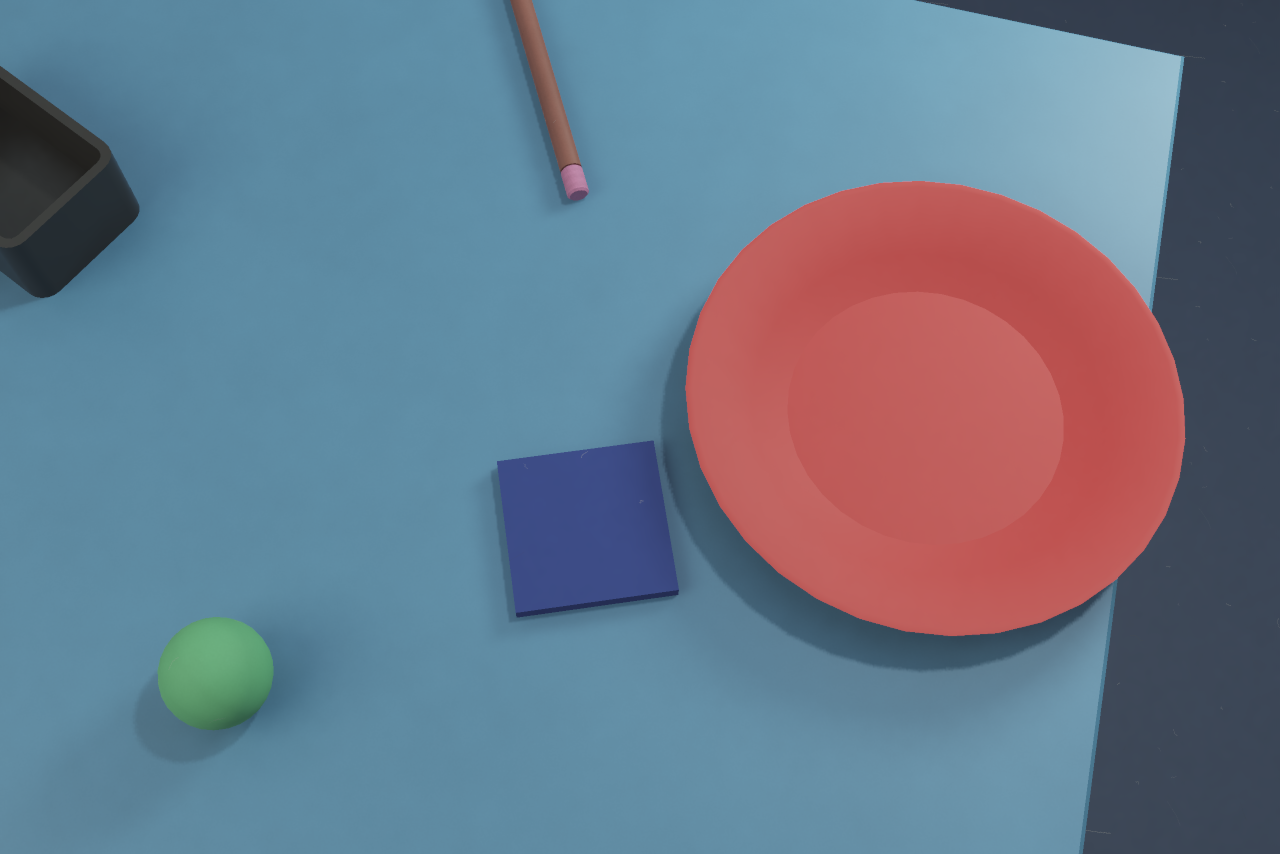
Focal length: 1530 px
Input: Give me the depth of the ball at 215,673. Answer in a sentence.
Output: I'd say 56.4 cm.
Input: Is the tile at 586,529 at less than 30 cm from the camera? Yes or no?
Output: No.
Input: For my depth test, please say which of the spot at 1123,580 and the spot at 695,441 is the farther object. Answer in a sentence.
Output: The spot at 1123,580 is more distant.
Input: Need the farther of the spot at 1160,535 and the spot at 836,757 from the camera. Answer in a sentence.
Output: My answer is the spot at 1160,535.
